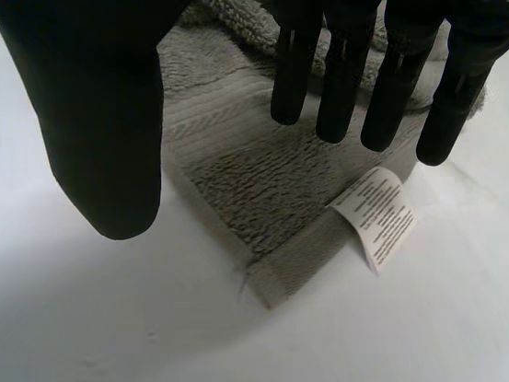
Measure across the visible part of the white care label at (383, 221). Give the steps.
Actual size ≈ 4.1 cm
Opposite edges: (356, 182), (400, 245)
Size in pixels = sqrt((400 - 356)^2 + (245 - 182)^2) = 77 px
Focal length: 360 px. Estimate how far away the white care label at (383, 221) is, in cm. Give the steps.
Distance from the camera = focal length * actual size / size in pixels = 360 * 4.1 / 77 = 19.2 cm
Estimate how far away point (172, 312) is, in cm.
12.3
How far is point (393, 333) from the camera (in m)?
0.161
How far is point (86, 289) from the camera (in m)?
0.116
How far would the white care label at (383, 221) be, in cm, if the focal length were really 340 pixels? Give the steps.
Distance from the camera = focal length * actual size / size in pixels = 340 * 4.1 / 77 = 18.1 cm
